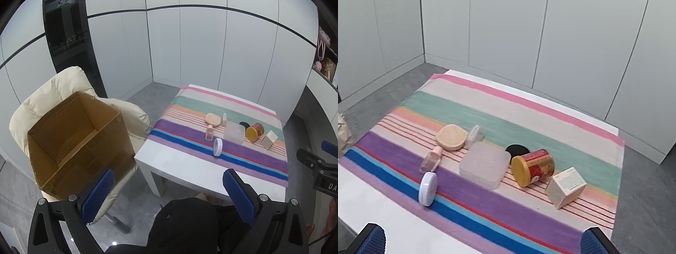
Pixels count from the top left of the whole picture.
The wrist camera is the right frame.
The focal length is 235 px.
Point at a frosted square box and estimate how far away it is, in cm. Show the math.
Pixel: (485, 165)
Endpoints: (464, 155), (505, 173)
Size in the image = sqrt((505 - 464)**2 + (173 - 155)**2) = 45 px
Physical size ~ 8.5 cm
Depth = focal length * physical size / size in the image = 235 * 8.5 / 45 = 44.4 cm
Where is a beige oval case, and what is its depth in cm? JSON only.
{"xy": [451, 138], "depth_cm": 48.5}
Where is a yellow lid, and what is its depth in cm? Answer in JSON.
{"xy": [521, 172], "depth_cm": 40.7}
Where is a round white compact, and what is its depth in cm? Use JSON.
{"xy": [427, 189], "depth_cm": 36.1}
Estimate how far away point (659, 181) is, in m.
1.023
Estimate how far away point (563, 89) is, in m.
1.222
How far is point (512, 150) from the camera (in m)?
0.476
